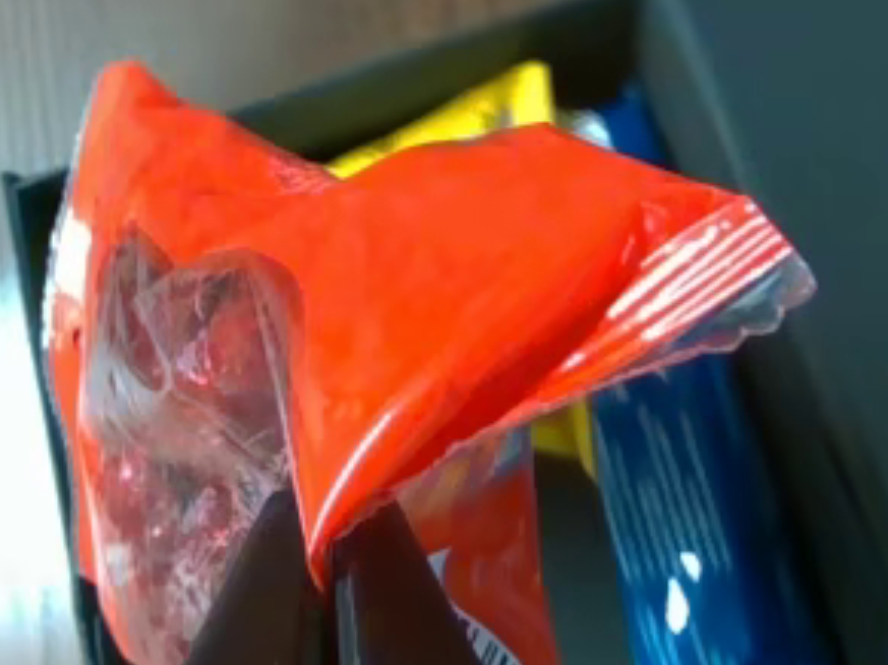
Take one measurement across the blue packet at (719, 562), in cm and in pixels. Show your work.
Physical size ≈ 4.1 cm
Opposite edges: (626, 594), (782, 542)
Size in the image = √((782 - 626)² + (594 - 542)²) = 164 px
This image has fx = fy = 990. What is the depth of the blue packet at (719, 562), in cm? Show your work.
Depth = focal length · physical size / size in the image = 990 · 4.1 / 164 = 24.7 cm
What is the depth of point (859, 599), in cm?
22.0
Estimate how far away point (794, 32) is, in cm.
24.7
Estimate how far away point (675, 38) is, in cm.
24.1
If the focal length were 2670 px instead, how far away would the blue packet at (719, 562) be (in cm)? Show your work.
Depth = focal length · physical size / size in the image = 2670 · 4.1 / 164 = 66.7 cm
